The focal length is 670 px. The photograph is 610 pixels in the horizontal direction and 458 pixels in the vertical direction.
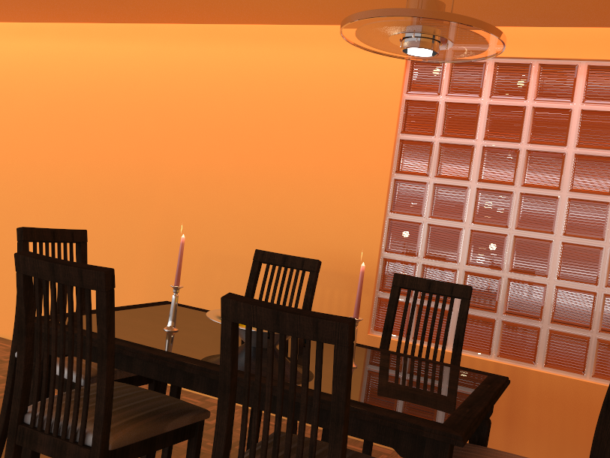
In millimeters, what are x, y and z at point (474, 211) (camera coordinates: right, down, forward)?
(710, -74, 2787)

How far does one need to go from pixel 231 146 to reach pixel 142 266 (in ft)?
2.63

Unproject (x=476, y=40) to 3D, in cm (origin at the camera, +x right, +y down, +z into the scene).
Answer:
(44, -48, 169)

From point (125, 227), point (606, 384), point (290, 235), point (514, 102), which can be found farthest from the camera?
point (125, 227)

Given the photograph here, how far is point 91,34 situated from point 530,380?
2852 millimetres

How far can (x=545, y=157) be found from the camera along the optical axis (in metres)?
2.68

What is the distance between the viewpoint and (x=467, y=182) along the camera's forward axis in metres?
2.80

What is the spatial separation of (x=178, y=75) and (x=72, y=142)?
30.4 inches

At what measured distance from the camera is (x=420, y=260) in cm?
289

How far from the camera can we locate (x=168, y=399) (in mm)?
1850

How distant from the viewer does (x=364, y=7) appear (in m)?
2.32

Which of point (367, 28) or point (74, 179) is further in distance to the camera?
point (74, 179)

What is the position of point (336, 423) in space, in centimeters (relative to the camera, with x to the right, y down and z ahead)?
(6, 37, 126)

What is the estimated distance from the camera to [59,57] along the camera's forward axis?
12.3 feet

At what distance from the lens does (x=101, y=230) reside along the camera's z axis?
11.8ft

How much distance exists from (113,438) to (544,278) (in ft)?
5.94

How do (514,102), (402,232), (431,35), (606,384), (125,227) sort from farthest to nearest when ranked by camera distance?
(125,227), (402,232), (514,102), (606,384), (431,35)

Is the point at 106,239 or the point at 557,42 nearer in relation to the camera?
the point at 557,42

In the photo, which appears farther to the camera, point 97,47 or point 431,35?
point 97,47

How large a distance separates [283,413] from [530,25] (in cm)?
157

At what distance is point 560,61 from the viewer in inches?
105

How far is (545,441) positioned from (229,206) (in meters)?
1.74

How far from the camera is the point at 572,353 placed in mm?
2619
